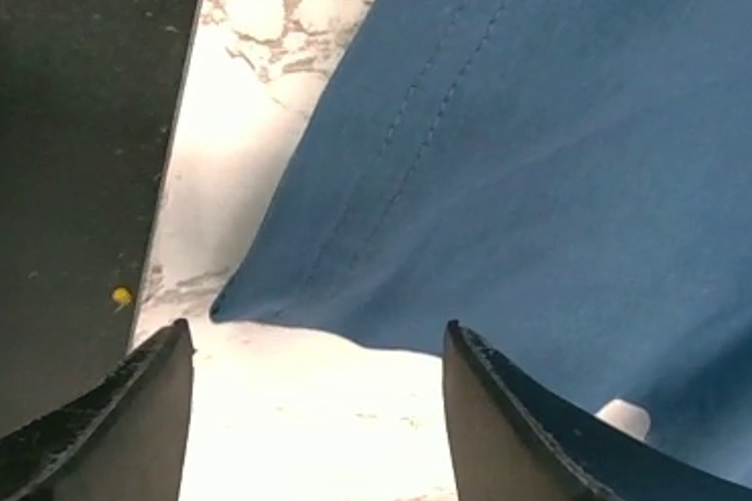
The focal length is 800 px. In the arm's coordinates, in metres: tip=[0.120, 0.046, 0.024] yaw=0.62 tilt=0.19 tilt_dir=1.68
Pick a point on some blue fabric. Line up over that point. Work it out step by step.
Blue fabric: at (645, 120)
Going straight down, the gripper lands at: (306, 282)
Error right in the image: about 0.062 m
Error up in the image: about 0.037 m
Image right, in the arm's axes = (cos(yaw), sin(yaw)) = (cos(0.62), sin(0.62)) = (0.814, 0.581)
Image up, in the arm's axes = (-sin(yaw), cos(yaw)) = (-0.581, 0.814)
Move = error right * image right + error up * image up = 0.062 * (0.814, 0.581) + 0.037 * (-0.581, 0.814) = (0.029, 0.066) m
Target = tip + move = (0.120, 0.046) + (0.029, 0.066) = (0.149, 0.112) m
Length of the move = sqrt(0.029^2 + 0.066^2) = 0.072 m
Already lined up (within 0.02 m)? 0.072 >= 0.02, so no
